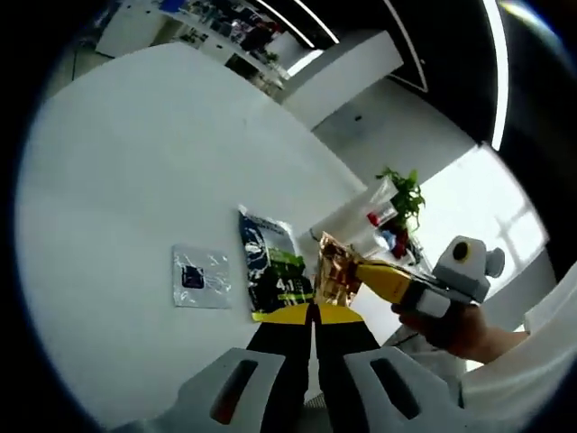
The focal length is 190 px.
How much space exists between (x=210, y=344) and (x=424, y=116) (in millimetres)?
3397

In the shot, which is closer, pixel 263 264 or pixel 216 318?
pixel 216 318

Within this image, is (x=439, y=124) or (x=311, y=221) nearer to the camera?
(x=311, y=221)

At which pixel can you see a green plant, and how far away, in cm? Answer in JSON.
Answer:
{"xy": [406, 194], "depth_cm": 98.2}

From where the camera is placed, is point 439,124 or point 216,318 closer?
point 216,318

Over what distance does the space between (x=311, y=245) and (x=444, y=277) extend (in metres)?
0.218

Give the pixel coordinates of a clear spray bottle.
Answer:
(383, 219)

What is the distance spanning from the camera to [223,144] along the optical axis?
1.033 feet

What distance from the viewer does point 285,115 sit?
2.915 feet

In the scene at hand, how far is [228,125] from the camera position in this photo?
1.202ft

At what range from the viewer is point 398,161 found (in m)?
2.464

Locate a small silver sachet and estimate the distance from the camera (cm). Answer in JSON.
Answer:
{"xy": [201, 276], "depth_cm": 16.4}

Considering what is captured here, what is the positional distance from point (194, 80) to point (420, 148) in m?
2.836

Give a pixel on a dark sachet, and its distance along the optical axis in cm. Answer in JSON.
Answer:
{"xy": [271, 266], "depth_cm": 24.5}

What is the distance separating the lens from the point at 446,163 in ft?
6.621

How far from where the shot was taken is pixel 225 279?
0.608 feet

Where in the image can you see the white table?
(135, 161)

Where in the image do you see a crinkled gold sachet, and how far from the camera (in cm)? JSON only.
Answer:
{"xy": [332, 266], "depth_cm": 14.0}

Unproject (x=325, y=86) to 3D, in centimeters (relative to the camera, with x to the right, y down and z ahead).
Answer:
(26.3, -191.3, 218.1)

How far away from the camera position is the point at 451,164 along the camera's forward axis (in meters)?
1.976

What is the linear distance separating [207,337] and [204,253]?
8.9 centimetres

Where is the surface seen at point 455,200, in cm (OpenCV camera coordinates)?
(190.5, -27.7, 189.4)

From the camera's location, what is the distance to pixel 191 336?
0.120 m
